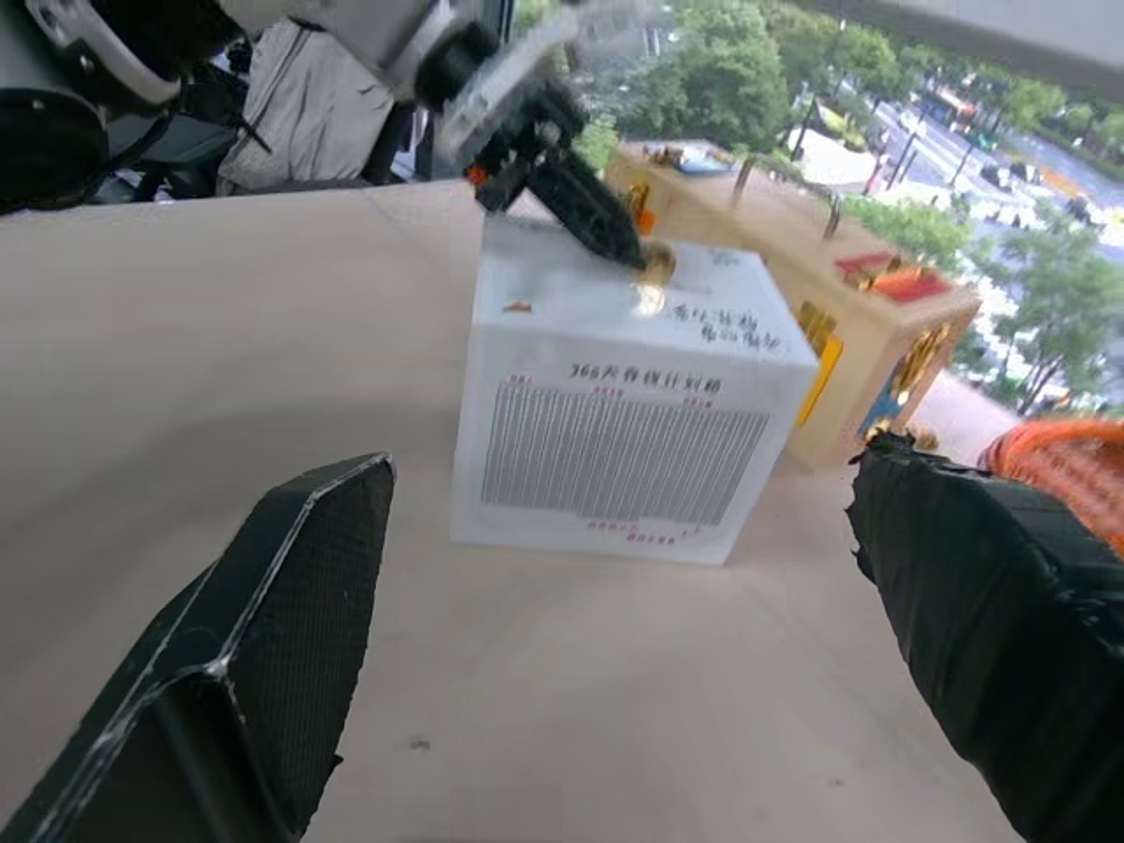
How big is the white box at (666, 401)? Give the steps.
True size ≈ 15.4 cm
Edge pixels: (465, 376), (794, 418)
Size in the image = √((794 - 465)² + (418 - 376)²) = 332 px
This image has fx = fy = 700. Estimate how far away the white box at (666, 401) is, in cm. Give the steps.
Depth = focal length × true size / size in the image = 700 × 15.4 / 332 = 32.5 cm
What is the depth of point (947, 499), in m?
0.079
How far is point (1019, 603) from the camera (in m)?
0.067
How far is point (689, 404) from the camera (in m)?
0.320
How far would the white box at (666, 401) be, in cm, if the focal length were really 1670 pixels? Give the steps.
Depth = focal length × true size / size in the image = 1670 × 15.4 / 332 = 77.5 cm
